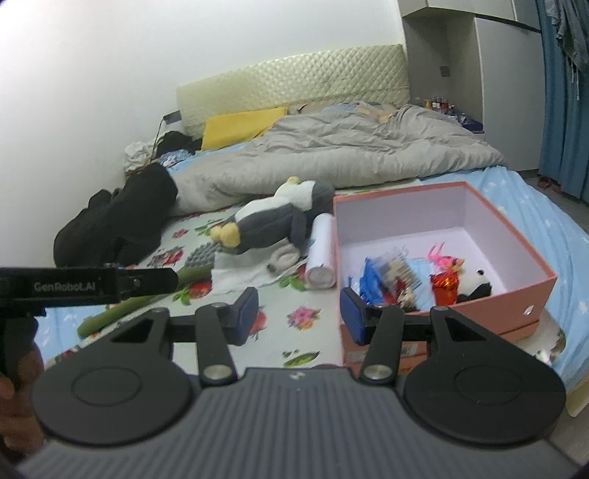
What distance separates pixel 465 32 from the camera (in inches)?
50.35

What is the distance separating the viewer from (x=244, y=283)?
0.56m

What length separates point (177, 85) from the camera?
1.89m

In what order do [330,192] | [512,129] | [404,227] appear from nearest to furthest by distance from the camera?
[404,227] < [330,192] < [512,129]

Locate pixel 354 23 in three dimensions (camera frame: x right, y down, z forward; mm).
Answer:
(426, -1563, 1631)

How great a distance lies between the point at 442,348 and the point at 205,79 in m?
2.28

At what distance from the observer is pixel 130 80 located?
1796 mm

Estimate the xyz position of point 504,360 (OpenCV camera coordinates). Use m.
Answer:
(0.053, 0.034, 0.049)

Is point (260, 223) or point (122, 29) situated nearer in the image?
point (260, 223)

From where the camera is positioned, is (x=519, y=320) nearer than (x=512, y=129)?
Yes

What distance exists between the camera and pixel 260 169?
2.882ft

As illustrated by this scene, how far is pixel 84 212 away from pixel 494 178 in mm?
1527

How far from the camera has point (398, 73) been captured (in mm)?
1738

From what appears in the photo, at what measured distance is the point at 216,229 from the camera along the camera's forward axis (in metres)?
0.63

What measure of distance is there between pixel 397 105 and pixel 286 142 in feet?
3.98

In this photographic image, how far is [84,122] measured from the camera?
1.34m

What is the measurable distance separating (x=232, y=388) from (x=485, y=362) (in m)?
0.06

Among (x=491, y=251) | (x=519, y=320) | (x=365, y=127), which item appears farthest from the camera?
(x=365, y=127)

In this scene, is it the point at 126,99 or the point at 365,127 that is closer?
the point at 365,127

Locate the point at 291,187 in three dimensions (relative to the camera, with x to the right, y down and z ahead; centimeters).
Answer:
(-1.8, -9.7, 66.3)

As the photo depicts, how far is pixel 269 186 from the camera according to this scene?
85.1cm

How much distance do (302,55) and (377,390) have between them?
2140 millimetres

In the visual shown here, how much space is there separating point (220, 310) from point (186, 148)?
208.8 cm
